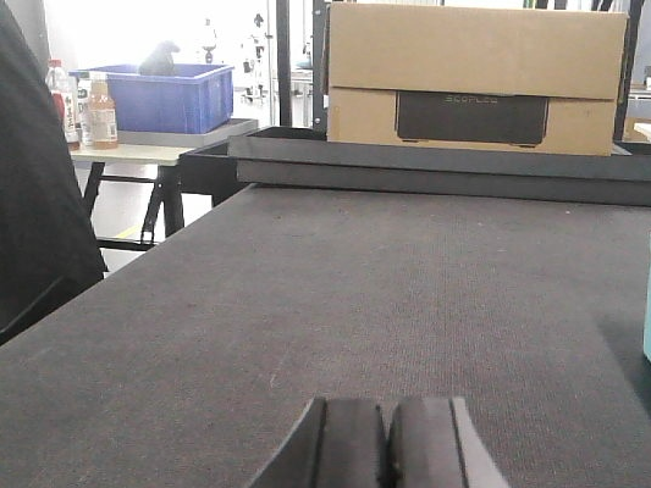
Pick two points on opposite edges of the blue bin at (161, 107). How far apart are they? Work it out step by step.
Physical size ≈ 13.9 cm
Endpoints: (161, 76), (161, 131)
Size in the image = 131 - 76 = 55 px
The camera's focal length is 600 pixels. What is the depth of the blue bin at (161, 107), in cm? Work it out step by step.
Distance from the camera = focal length * physical size / size in the image = 600 * 13.9 / 55 = 151.6 cm
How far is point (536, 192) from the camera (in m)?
0.993
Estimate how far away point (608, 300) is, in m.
0.603
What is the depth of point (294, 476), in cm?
8.6
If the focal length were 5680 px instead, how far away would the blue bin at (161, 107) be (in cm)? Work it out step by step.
Distance from the camera = focal length * physical size / size in the image = 5680 * 13.9 / 55 = 1435.5 cm
